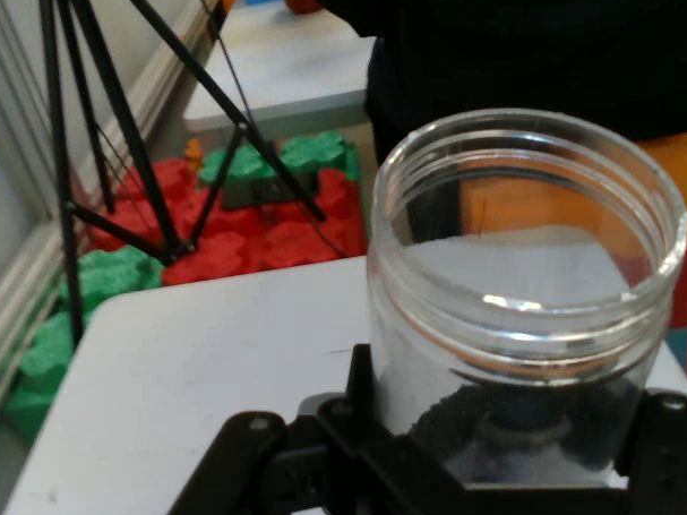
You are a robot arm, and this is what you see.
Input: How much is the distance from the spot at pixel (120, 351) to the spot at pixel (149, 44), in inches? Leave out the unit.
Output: 50.1
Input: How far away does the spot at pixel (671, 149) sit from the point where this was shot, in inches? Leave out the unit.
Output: 31.6
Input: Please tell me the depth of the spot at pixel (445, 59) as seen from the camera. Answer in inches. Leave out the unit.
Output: 29.0
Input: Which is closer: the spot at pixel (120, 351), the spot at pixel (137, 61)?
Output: spot at pixel (120, 351)
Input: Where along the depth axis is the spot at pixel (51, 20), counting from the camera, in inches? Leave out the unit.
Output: 30.4
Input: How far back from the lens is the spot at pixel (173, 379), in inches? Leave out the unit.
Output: 27.8
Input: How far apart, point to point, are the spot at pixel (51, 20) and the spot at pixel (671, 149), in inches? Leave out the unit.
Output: 28.4
